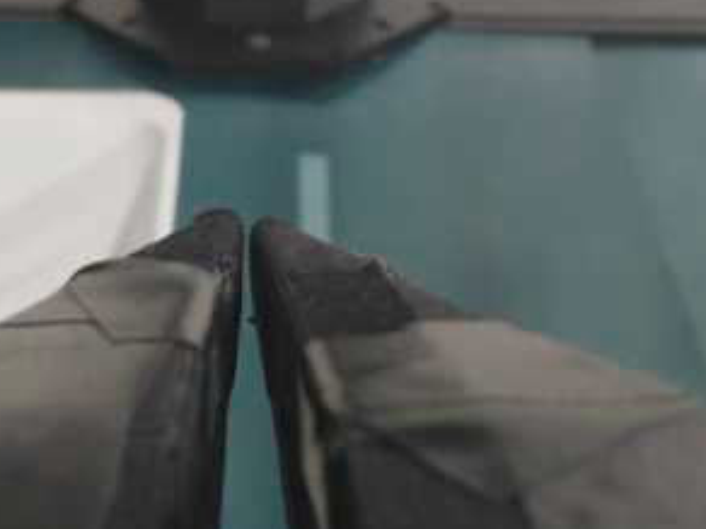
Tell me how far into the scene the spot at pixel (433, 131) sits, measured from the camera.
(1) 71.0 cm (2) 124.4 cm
1
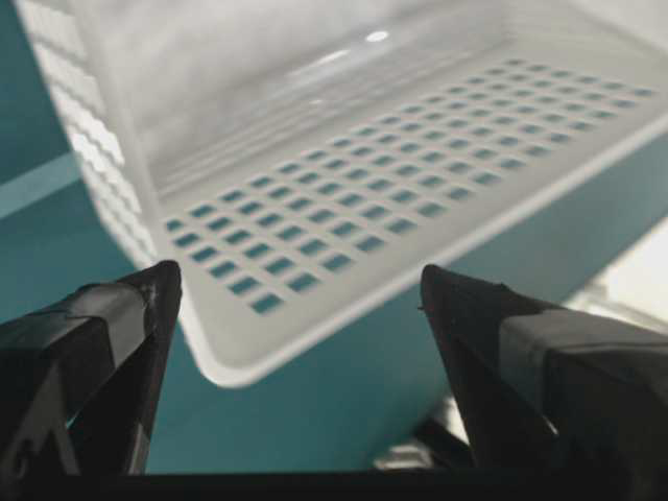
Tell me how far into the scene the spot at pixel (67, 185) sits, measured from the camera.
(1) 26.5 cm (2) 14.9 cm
1
